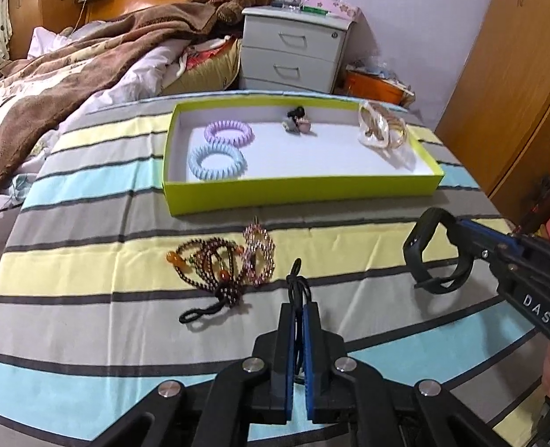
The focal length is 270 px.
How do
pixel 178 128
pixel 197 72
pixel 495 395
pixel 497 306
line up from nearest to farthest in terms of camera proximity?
pixel 495 395
pixel 497 306
pixel 178 128
pixel 197 72

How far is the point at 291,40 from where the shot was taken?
2.807 ft

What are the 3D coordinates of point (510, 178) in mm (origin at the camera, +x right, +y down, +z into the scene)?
(712, -153, 593)

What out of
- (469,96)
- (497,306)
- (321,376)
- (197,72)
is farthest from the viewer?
(469,96)

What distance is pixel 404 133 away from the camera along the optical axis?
275 millimetres

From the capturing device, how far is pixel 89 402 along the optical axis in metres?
0.113

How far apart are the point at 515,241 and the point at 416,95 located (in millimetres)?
1445

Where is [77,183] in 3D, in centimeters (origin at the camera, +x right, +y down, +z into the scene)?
(-21.0, -4.5, 23.0)

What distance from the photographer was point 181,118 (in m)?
0.293

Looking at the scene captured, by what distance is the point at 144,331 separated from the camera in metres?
0.152

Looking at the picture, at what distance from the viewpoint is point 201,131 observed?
0.977ft

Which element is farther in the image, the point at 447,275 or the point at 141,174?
the point at 141,174

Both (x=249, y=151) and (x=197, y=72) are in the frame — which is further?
(x=197, y=72)

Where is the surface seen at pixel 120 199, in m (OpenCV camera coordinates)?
(-0.143, -0.024, 0.221)

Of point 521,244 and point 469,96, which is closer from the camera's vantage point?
point 521,244

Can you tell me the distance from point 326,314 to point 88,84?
0.812 metres

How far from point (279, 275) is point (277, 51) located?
99.8 cm

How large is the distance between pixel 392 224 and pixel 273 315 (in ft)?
0.465

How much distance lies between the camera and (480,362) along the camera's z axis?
15.1cm

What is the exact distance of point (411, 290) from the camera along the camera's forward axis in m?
0.193

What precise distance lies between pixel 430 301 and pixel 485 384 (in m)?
0.091

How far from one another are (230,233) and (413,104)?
4.909ft

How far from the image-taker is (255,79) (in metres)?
1.013
